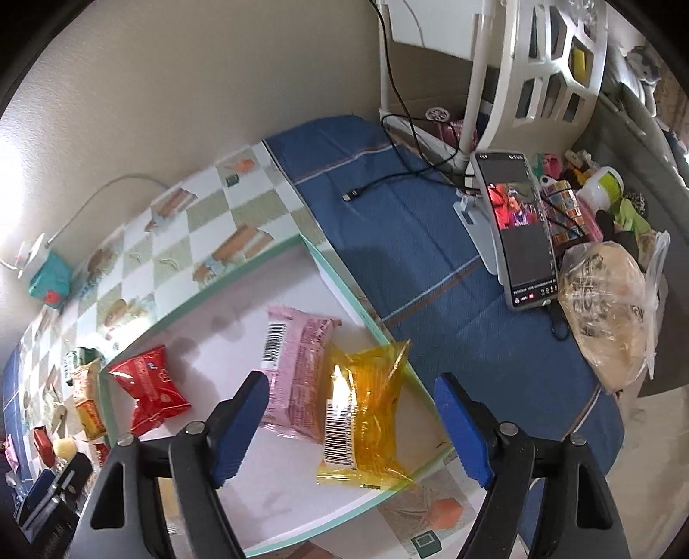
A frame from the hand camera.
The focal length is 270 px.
Find the stand. Give the pixel, then the depth in cm. Not visible? Then just say 'None'. -> (479,235), 26.8 centimetres
If you measured straight from the spot at (311,213) to the spot at (340,526) with a ruler, what would you get, in cm? Digits only. -> 32.2
Point to a red packet, then give the depth in cm. Not visible? Then just say 'None'. -> (149,394), 17.6 centimetres
Is the yellow packet at (366,424) nearer to the camera than the spot at (391,78), or the other way round? Not visible? Then just say 'None'. -> yellow packet at (366,424)
Where in the image can you see a pink packet? Not visible? Then just say 'None'. -> (297,366)
